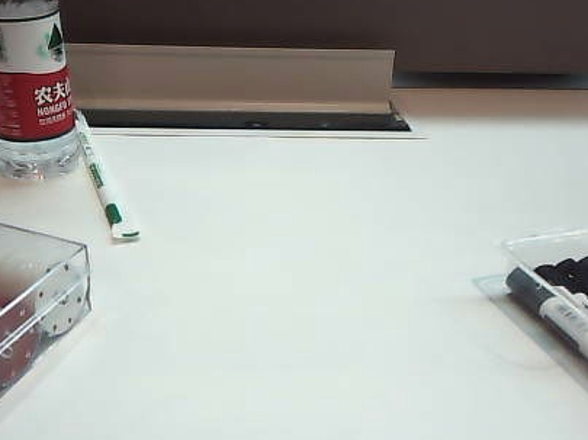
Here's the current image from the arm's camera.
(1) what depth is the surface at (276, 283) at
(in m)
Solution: I'd estimate 0.407 metres.
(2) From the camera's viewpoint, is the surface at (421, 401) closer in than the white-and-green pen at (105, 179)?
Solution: Yes.
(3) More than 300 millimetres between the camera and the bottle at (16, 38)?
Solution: Yes.
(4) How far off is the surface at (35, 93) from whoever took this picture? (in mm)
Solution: The depth is 487 millimetres.
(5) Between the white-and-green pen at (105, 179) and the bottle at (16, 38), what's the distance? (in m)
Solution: 0.119 metres or so.
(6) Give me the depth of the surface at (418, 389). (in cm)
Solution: The camera is 33.1 centimetres from the surface at (418, 389).
